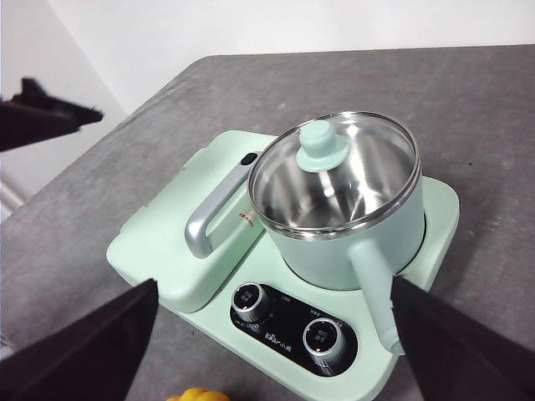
Between the lid located at 338,173 and the curved silver handle located at 199,246, the greater distance from the camera belongs to the curved silver handle.
To grasp the lid located at 338,173, the gripper must open about 0.100 meters.
The length of the lid located at 338,173 is about 0.152 meters.
